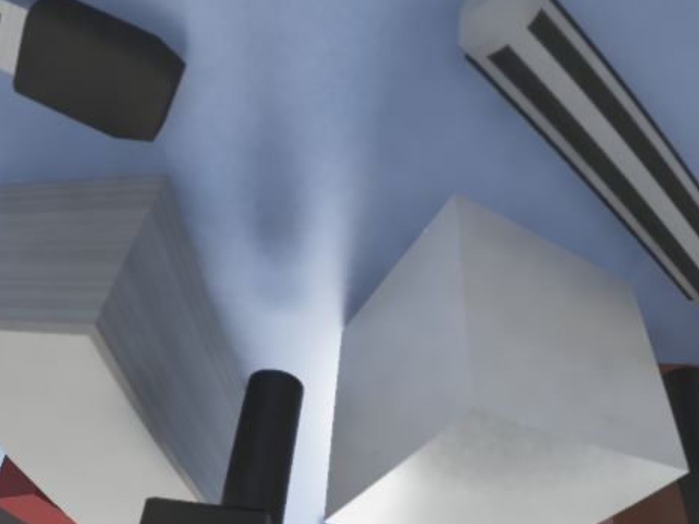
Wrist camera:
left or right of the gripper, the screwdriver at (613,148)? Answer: right
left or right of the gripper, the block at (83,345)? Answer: left
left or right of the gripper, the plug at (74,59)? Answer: left
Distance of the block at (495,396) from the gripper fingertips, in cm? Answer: 4.0
